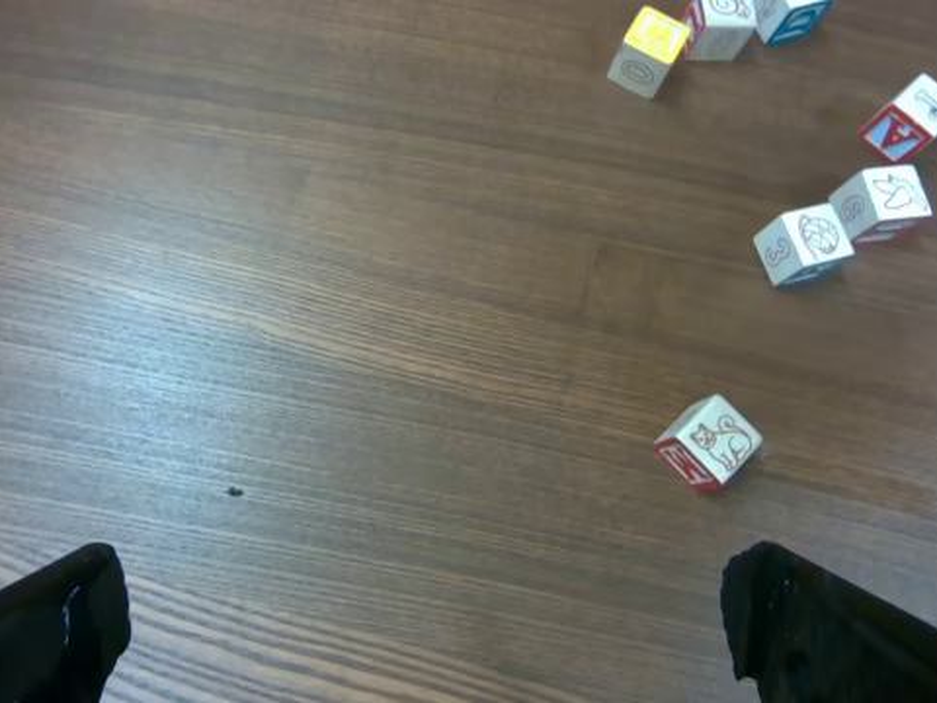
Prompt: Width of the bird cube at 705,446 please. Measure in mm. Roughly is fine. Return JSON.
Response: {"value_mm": 39}

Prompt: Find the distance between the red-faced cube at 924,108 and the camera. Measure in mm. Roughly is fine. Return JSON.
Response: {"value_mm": 342}

